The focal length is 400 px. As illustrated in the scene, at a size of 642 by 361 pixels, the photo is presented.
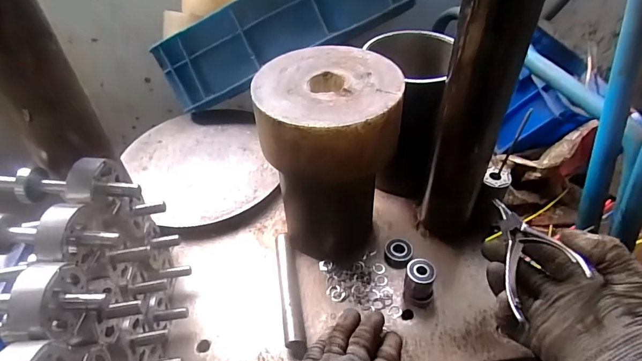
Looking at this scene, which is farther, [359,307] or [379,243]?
[379,243]

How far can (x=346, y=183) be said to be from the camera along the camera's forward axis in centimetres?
40.2

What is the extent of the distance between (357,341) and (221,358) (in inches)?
5.92

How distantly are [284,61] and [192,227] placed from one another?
0.251m

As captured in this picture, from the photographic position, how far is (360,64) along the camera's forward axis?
409 millimetres

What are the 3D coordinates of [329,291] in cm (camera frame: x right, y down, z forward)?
(1.0, 12.9, 46.7)

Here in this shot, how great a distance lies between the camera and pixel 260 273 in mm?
494

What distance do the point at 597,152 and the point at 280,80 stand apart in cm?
38.1

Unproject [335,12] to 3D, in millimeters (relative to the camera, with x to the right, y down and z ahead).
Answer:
(23, -257, 610)

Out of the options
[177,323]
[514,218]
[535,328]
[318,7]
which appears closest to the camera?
[535,328]

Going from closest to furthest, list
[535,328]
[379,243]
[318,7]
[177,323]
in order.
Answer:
[535,328], [177,323], [379,243], [318,7]

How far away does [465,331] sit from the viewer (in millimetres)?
430

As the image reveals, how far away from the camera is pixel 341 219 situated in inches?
17.78

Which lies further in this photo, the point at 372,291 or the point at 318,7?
the point at 318,7

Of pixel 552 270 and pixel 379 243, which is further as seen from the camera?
pixel 379 243

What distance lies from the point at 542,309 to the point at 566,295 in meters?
0.024

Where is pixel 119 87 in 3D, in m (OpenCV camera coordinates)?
(-0.480, -0.222, 0.954)

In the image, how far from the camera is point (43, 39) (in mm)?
304

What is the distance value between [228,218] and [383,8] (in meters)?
0.389

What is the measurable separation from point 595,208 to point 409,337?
0.979 feet

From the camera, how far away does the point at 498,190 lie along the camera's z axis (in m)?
0.493

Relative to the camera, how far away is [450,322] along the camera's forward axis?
1.437 ft

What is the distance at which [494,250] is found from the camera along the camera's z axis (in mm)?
398
